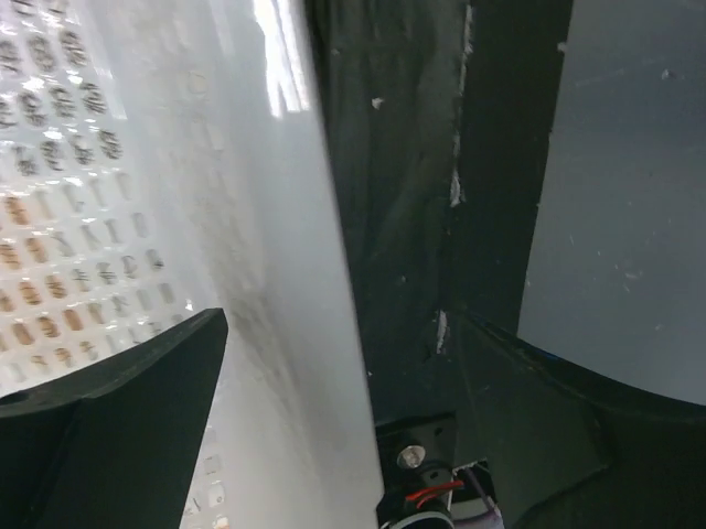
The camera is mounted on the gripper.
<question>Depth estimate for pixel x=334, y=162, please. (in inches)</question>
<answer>7.6</answer>
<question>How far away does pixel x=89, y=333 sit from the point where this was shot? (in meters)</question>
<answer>0.185</answer>
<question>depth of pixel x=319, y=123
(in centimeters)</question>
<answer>18.3</answer>
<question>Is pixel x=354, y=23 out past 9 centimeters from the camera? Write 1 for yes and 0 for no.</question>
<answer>1</answer>
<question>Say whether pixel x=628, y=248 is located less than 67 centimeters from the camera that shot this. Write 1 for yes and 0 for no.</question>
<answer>1</answer>
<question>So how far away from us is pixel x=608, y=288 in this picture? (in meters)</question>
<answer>0.286</answer>
